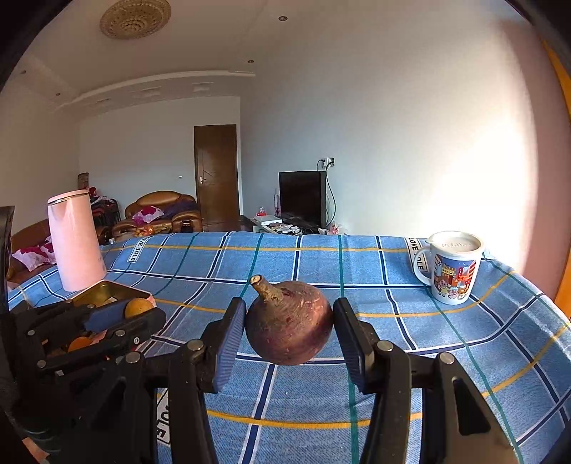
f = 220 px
The distance from the camera to the stub stem at pixel column 269, row 291 is 0.1 metres.
How much farther pixel column 151, row 148 is than pixel column 207, row 390 from the camera: 3.3 metres.
In the real scene, pixel column 183, row 89 and the stub stem at pixel column 269, row 291 are separated by 4.5 metres, point to point.
Pixel column 188, row 106 lies at roughly 3.4 metres from the camera.
Pixel column 183, row 89 lies at roughly 3.0 metres from the camera.
